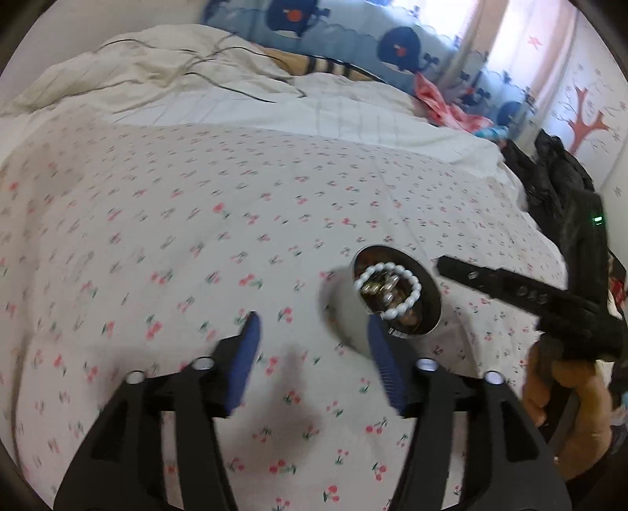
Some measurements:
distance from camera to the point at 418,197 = 0.389 metres
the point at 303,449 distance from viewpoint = 0.130 metres
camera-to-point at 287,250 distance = 0.238 metres
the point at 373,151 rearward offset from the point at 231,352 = 0.356 metres
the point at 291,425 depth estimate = 0.140 metres
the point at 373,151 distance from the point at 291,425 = 0.461 metres
